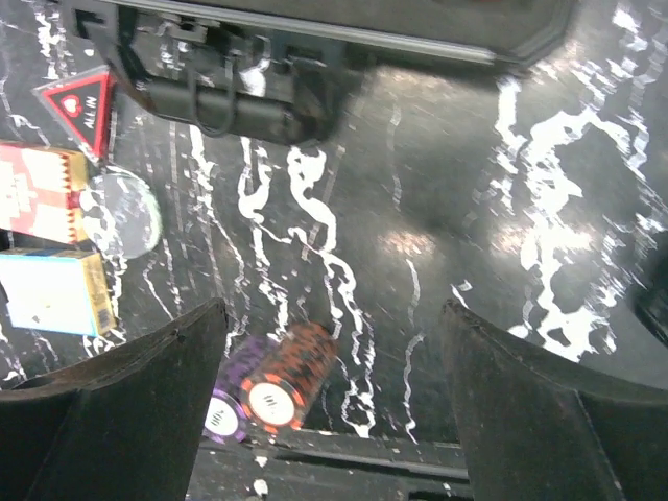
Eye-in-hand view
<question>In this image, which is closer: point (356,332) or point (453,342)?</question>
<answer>point (453,342)</answer>
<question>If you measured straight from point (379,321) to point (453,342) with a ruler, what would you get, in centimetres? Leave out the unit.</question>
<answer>14.4</answer>
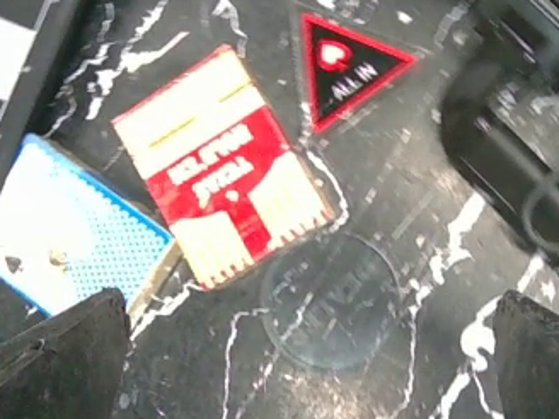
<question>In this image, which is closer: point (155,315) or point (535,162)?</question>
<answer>point (535,162)</answer>
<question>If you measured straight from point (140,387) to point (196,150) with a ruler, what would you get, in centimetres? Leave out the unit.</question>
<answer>11.7</answer>
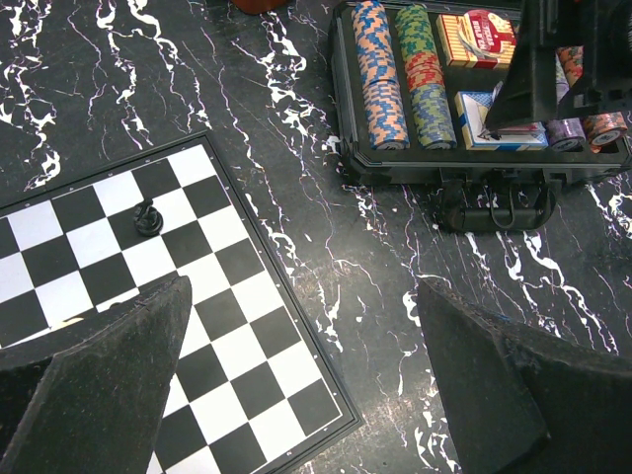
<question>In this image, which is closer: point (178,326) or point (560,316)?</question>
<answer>point (178,326)</answer>
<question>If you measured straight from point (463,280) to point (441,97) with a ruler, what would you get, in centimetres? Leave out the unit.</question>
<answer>19.2</answer>
